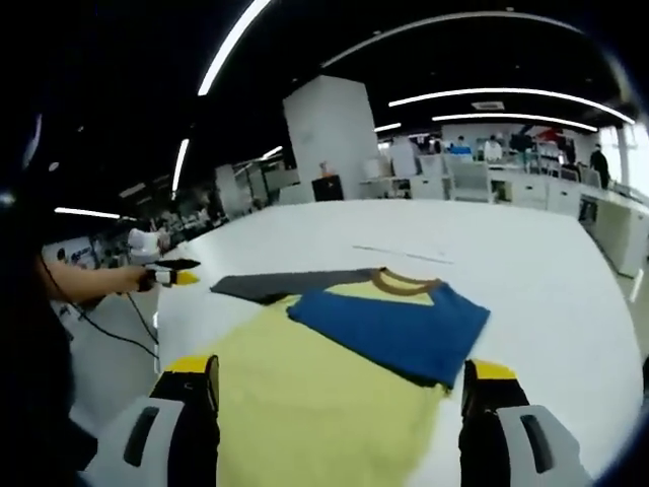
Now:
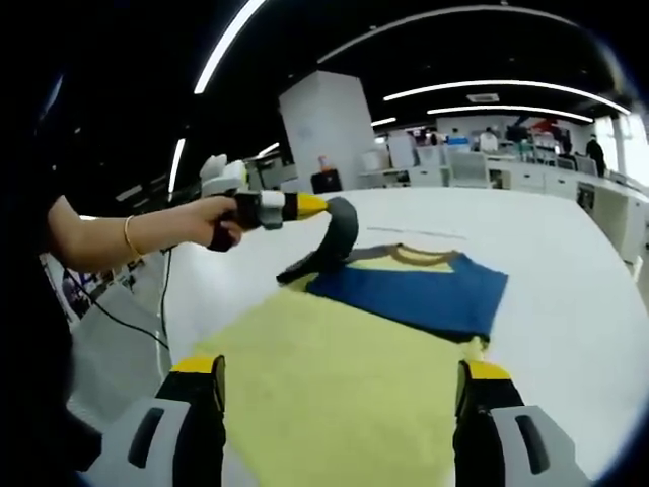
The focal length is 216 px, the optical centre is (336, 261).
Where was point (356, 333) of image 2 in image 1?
[325, 365]
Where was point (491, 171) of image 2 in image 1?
[493, 182]
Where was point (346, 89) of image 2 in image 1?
[350, 94]
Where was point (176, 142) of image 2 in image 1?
[180, 143]
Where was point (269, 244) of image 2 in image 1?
[260, 257]
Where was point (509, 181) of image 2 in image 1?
[511, 192]
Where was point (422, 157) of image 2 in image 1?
[424, 166]
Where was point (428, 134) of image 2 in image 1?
[432, 141]
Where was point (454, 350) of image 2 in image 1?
[418, 393]
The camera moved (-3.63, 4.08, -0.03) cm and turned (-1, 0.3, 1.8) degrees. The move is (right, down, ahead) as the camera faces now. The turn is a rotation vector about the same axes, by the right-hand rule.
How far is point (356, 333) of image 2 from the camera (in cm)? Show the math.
Same point in image 1: (325, 365)
Lens distortion: too large to triangulate
Estimated depth ≈ 25.8 cm
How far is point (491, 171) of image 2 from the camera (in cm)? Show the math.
Same point in image 1: (493, 182)
Lens distortion: too large to triangulate
Estimated depth ≈ 164.5 cm
